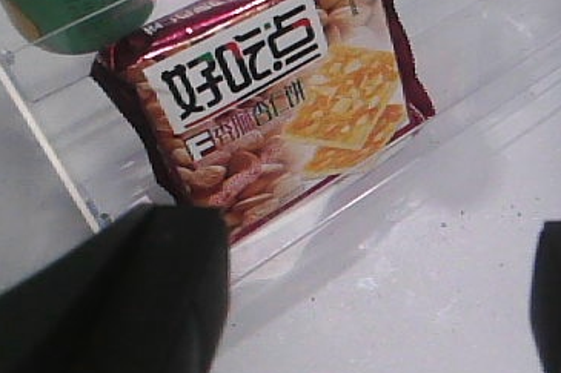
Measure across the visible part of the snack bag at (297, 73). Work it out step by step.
True size ≈ 13.5 cm
Edge pixels: (149, 156), (397, 17)
Apparent size = sqrt((397 - 149)^2 + (156 - 17)^2) = 284 px
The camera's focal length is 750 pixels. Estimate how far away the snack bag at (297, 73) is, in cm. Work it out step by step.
Distance from the camera = focal length * true size / apparent size = 750 * 13.5 / 284 = 35.7 cm
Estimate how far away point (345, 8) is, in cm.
35.0
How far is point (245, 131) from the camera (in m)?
0.34
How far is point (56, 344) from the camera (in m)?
0.08
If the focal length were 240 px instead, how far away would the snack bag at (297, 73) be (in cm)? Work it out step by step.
Distance from the camera = focal length * true size / apparent size = 240 * 13.5 / 284 = 11.4 cm
